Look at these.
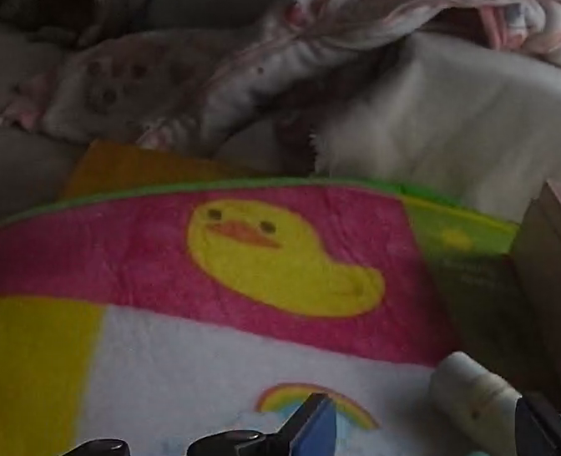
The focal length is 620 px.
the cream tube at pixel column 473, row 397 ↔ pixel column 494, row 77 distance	13 inches.
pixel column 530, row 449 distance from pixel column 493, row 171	18 inches.
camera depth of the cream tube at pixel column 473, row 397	10 inches.
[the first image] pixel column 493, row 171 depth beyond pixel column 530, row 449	16 inches.
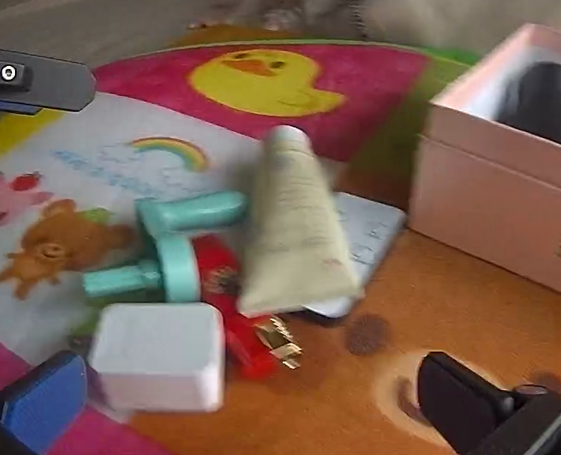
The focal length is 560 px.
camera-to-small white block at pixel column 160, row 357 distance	7 inches.
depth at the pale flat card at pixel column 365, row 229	10 inches.
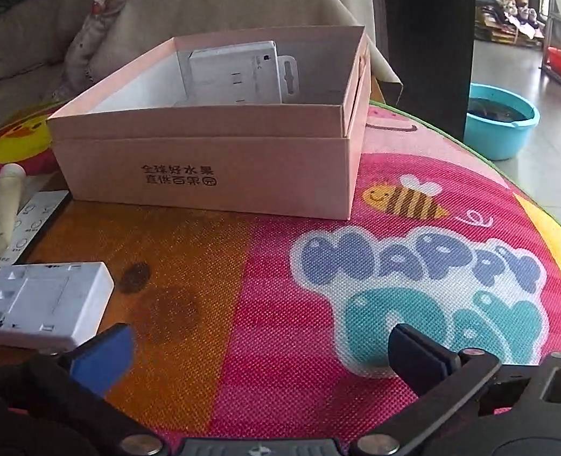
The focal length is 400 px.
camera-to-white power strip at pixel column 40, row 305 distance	7 inches.
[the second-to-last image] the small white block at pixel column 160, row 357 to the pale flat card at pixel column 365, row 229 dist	5 inches.
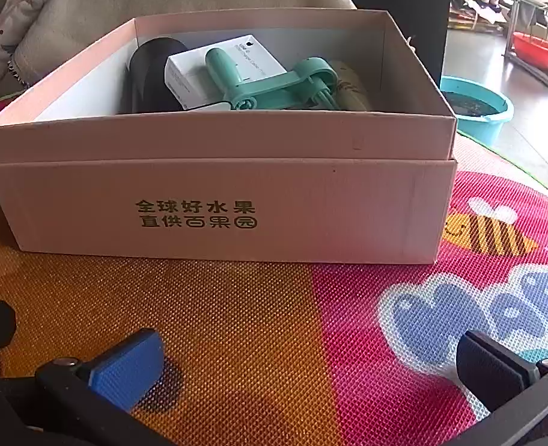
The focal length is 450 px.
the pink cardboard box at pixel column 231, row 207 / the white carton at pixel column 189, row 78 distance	5 inches.
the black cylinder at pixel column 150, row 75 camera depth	11 inches.
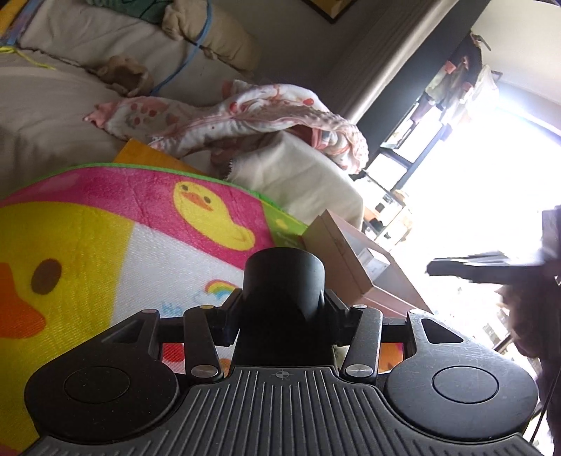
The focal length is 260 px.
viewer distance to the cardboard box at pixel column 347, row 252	14 inches.
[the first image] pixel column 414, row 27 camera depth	20 inches.
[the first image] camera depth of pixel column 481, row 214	20 inches.
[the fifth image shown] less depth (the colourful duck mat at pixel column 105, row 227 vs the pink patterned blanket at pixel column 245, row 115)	The colourful duck mat.
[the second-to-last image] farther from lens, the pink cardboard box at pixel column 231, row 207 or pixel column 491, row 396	The pink cardboard box at pixel column 231, row 207.
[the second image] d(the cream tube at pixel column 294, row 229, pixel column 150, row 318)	3 inches.
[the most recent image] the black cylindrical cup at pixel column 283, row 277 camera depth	4 inches.
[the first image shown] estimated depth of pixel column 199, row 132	21 inches.
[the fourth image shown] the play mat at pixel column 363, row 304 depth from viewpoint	7 inches.
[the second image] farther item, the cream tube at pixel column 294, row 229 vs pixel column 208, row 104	Pixel column 208, row 104.
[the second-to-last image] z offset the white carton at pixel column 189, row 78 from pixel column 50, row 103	2 inches.
